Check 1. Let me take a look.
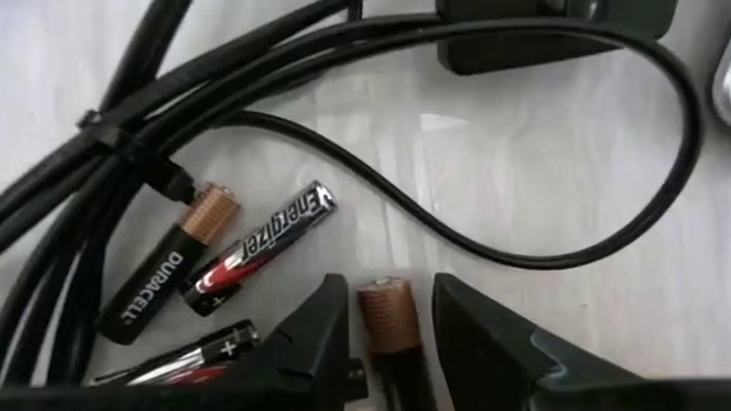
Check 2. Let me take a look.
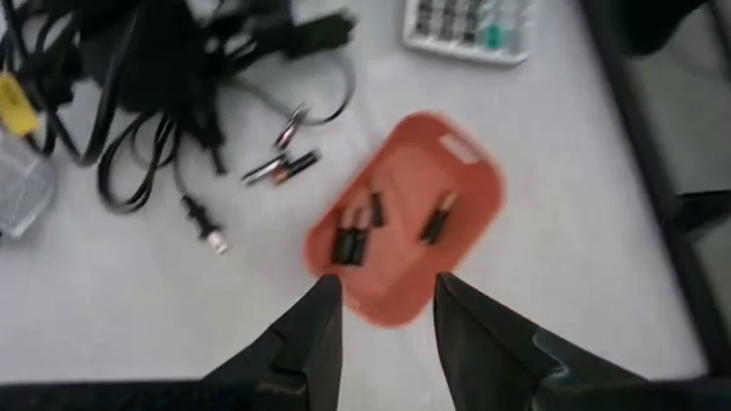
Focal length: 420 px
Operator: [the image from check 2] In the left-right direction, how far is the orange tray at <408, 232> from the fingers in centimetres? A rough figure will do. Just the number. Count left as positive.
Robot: -4
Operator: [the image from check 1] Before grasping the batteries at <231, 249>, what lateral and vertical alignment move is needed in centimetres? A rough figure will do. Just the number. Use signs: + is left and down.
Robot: [4, -2]
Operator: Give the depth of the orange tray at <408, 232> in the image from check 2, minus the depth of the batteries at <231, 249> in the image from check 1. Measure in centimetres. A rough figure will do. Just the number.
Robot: 27
